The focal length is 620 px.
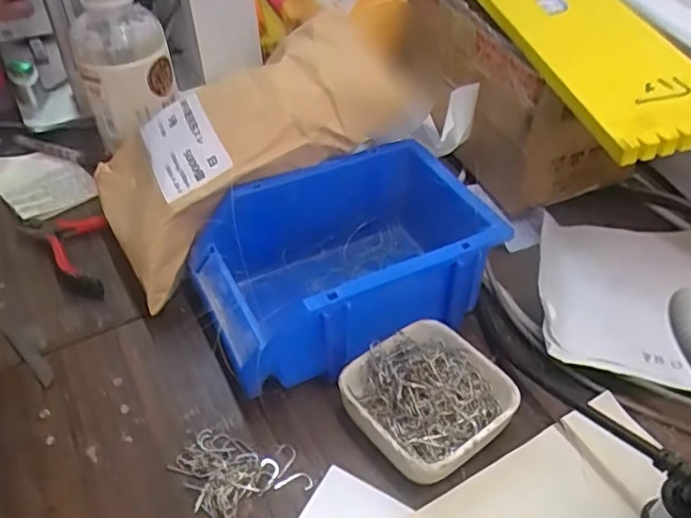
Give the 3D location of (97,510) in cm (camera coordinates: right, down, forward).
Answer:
(-13.3, 13.5, 33.1)

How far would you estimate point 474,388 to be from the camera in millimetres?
354

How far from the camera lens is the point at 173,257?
41.8cm

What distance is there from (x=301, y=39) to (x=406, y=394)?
10.01 inches

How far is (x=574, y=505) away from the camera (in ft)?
1.088

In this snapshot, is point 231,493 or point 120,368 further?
point 120,368

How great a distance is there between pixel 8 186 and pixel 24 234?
8.0cm

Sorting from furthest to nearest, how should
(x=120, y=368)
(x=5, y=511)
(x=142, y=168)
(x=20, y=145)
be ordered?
1. (x=20, y=145)
2. (x=142, y=168)
3. (x=120, y=368)
4. (x=5, y=511)

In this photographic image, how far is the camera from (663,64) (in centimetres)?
37.9

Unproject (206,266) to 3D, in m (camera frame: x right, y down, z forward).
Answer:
(-0.093, 0.005, 0.414)

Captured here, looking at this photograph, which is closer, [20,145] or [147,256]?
[147,256]

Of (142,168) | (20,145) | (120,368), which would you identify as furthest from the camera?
(20,145)

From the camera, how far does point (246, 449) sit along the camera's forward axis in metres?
0.358

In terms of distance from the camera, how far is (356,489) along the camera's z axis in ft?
1.102

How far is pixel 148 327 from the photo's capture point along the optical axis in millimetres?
426

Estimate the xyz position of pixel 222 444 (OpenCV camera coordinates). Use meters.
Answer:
(-0.071, 0.108, 0.361)

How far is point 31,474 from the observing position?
34.6 cm

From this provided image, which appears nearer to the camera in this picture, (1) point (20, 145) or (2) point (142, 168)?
(2) point (142, 168)

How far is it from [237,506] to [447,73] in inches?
19.00

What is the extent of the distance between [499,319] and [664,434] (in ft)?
0.391

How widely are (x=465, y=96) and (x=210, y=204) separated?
0.216 metres

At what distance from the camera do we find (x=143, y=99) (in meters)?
0.529

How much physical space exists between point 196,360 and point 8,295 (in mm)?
162
